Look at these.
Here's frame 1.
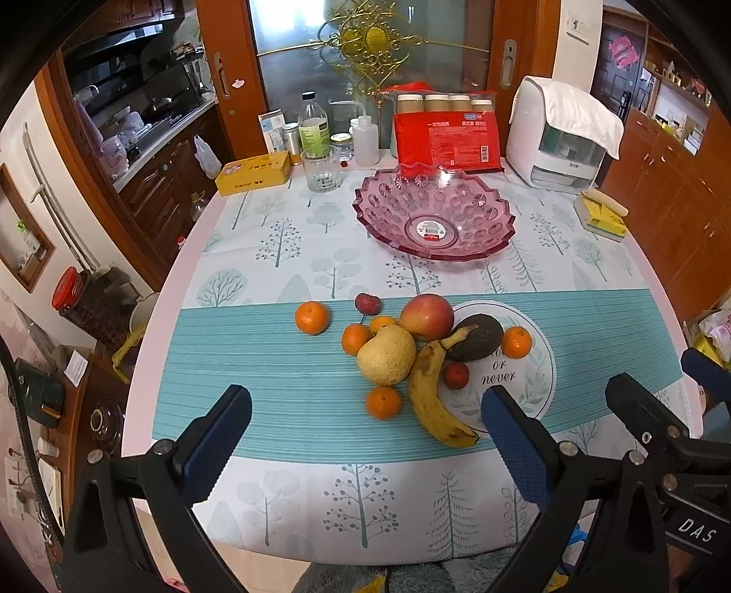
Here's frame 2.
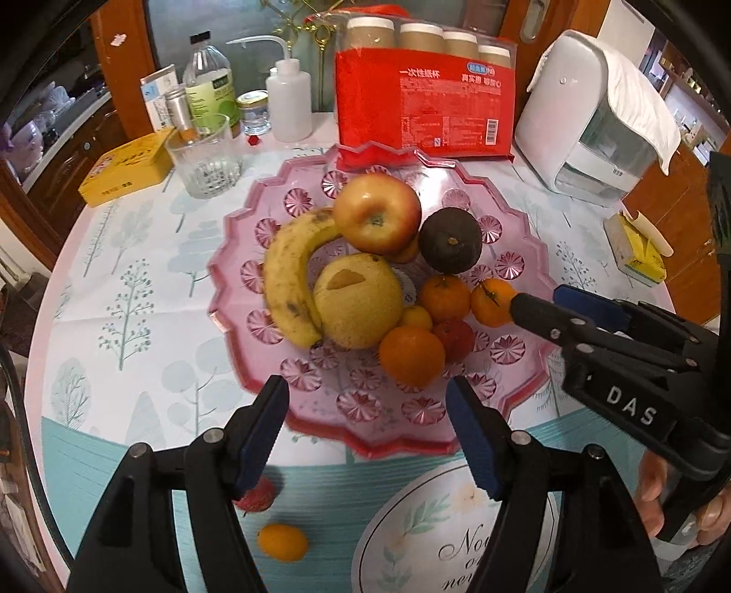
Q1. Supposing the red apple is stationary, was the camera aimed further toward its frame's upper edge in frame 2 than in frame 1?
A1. no

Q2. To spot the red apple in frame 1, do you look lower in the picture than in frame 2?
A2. yes

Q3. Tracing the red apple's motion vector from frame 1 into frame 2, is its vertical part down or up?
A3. up

